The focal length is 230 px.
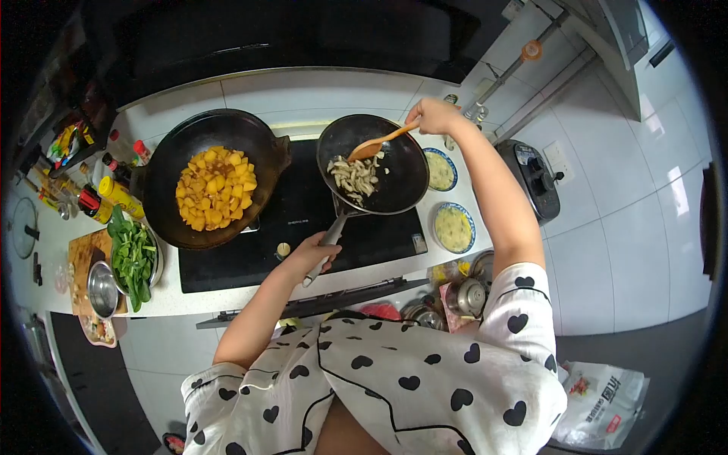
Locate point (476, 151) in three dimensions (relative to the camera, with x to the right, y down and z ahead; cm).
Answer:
(16.3, -9.7, 28.2)

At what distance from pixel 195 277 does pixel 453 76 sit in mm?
870

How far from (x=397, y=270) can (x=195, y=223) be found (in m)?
0.585

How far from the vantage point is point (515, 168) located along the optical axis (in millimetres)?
634

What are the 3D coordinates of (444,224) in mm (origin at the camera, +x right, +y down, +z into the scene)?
(280, 11, 731)

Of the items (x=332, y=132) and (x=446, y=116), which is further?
(x=332, y=132)

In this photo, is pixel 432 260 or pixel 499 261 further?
pixel 432 260

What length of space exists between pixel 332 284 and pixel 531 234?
523mm

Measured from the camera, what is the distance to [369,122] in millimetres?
647

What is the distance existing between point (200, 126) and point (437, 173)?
30.46 inches

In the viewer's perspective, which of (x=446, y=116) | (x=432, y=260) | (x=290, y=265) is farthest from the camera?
(x=432, y=260)

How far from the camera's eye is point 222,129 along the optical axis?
513 millimetres

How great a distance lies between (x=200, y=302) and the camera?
49.6 centimetres

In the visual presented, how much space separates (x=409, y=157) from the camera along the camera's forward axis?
2.204 ft

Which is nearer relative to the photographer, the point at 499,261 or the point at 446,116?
the point at 499,261

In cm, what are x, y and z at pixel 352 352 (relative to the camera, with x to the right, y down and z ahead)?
(-0.7, 16.6, 26.3)

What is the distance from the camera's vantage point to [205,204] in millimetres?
480

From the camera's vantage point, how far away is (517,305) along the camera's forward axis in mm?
197

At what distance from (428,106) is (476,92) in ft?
1.738

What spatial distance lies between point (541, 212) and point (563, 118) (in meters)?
0.414

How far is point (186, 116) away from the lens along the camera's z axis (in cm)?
44.7

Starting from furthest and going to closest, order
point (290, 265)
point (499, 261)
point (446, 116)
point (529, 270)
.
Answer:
point (290, 265) > point (446, 116) > point (499, 261) > point (529, 270)

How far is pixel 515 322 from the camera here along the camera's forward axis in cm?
18.7
